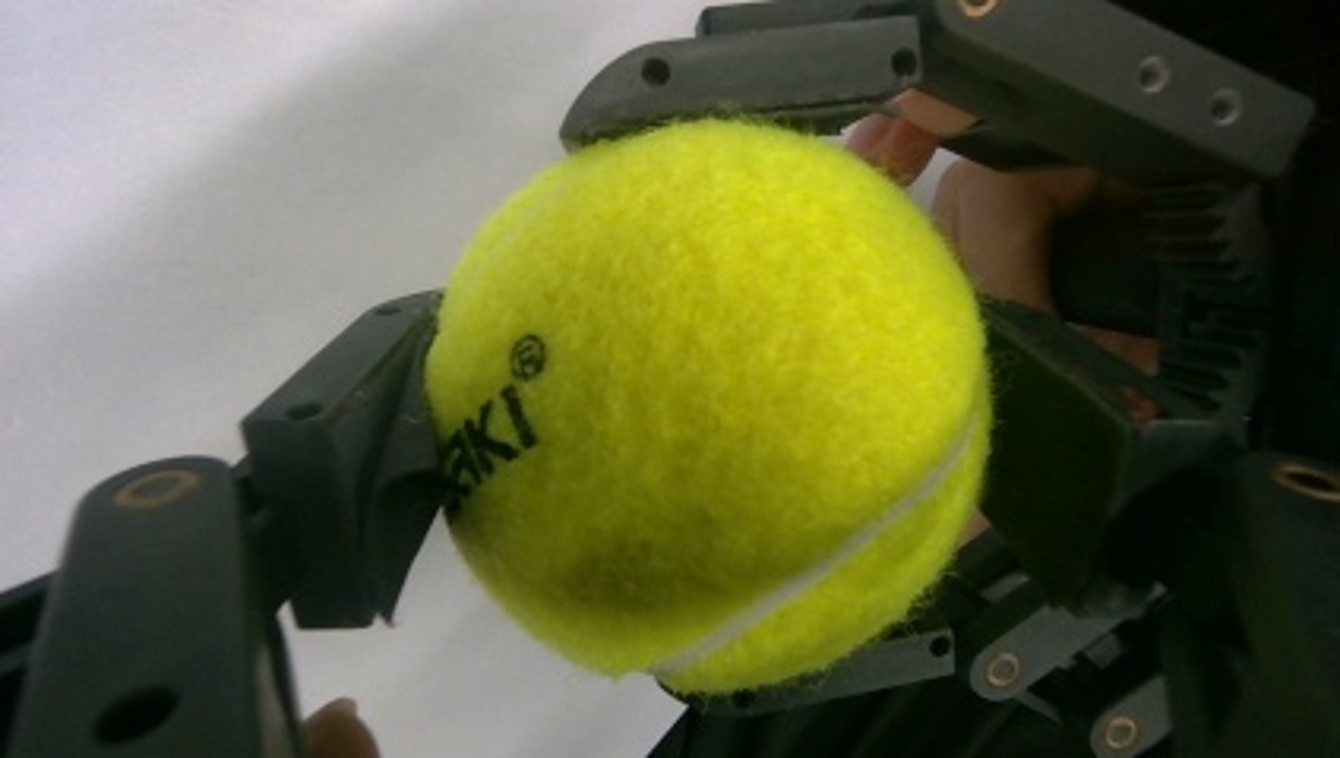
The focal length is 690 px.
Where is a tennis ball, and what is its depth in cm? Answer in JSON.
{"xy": [706, 371], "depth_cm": 5.5}
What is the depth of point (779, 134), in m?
0.065
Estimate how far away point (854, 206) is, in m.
0.060
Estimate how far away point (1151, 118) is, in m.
0.078
